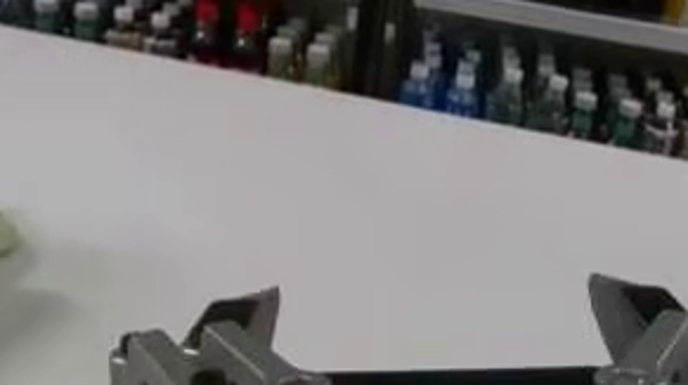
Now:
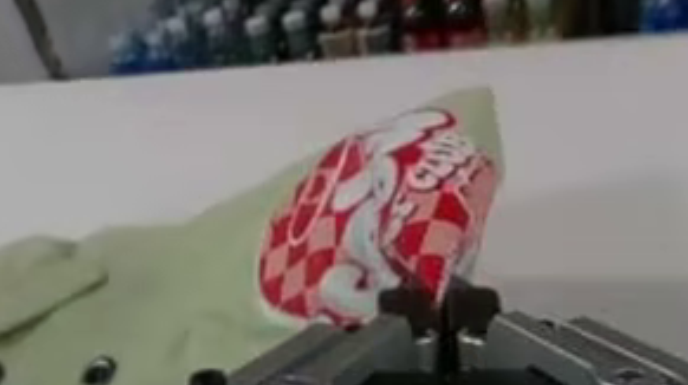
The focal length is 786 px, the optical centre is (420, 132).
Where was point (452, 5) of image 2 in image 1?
[240, 41]
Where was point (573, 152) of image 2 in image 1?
[270, 162]
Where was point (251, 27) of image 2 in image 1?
[40, 3]
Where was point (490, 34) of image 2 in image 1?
[267, 75]
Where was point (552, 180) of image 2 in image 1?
[245, 177]
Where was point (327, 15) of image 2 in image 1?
[120, 14]
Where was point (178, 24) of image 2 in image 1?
out of view
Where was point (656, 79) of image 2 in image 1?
[353, 129]
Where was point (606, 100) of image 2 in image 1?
[310, 134]
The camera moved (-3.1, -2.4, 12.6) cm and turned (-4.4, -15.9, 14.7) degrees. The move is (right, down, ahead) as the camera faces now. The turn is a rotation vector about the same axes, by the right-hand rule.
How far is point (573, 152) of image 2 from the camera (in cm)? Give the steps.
Match in image 1: (270, 162)
Lens distortion: small
Without the rotation = (270, 162) rotated by (4.4, 15.9, -14.7) degrees = (492, 111)
Parallax in x = 492 − 573 = -81 px
Pixels from centre = 492 − 420 = 72 px
Depth = (focal length × move right − pixels from centre × move ahead) / parallax = (786 × (-3.1) − 72 × 12.6) / (-81) = (-2436.6 − 907.2) / (-81) = -3343.8 / (-81) = 41.3 cm
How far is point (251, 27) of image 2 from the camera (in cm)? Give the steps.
Match in image 1: (40, 3)
Lens distortion: small
Without the rotation = (40, 3) rotated by (4.4, 15.9, -14.7) degrees = (253, 22)
Parallax in y = 22 − 27 = -5 px, too small to triangulate
Depth by eye ≈ 141.1 cm
